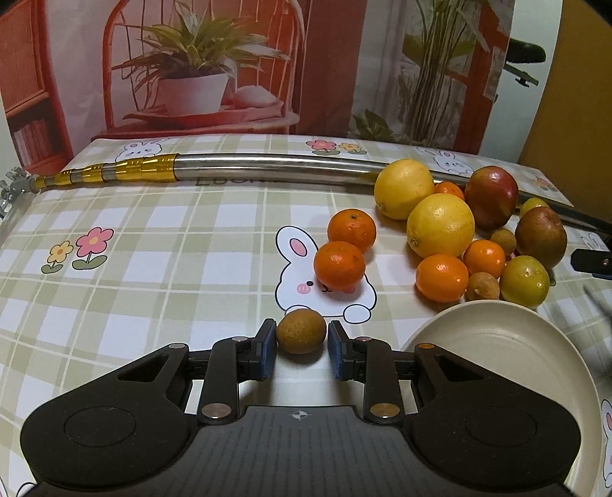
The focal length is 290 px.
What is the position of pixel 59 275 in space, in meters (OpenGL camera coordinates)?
(-0.192, -0.013, -0.168)

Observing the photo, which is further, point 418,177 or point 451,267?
point 418,177

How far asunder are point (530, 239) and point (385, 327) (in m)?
0.17

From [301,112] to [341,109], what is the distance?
0.274 feet

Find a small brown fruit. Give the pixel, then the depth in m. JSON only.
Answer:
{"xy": [301, 331], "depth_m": 0.136}

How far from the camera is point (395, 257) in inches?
8.71

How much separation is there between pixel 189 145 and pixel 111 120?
285 millimetres

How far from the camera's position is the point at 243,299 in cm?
18.2

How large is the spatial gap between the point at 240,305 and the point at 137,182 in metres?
0.19

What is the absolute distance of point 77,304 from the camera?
15.6cm

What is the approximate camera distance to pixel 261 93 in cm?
47.4

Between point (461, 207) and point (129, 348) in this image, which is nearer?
point (129, 348)

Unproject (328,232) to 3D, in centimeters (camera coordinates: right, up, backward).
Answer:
(2.1, 1.9, -21.3)

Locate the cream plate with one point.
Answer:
[536,367]

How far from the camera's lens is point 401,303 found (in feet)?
0.63

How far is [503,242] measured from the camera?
0.21 m

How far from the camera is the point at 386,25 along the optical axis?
1.281 ft

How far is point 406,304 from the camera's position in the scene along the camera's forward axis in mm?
190

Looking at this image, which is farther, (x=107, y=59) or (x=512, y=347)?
(x=107, y=59)
